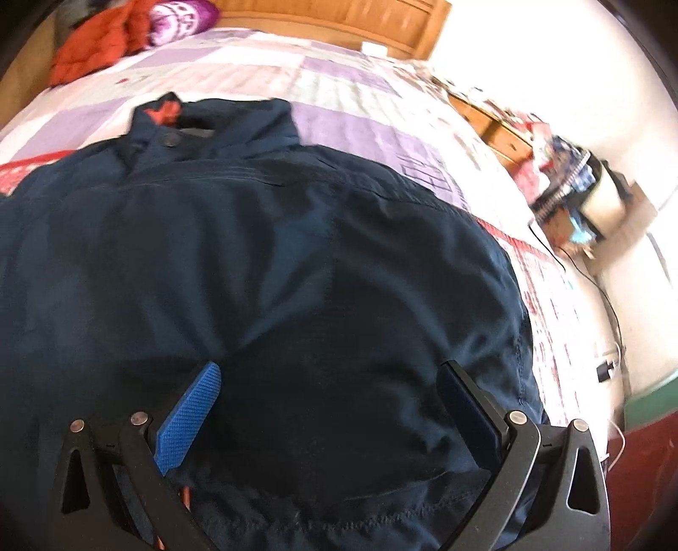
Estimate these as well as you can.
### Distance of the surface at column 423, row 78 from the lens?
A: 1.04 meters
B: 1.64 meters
A

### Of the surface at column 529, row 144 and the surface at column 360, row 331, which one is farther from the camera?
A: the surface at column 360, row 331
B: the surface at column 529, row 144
B

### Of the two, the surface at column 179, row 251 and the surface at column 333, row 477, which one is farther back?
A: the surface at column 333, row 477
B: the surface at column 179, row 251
B

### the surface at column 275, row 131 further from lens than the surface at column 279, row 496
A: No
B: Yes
B

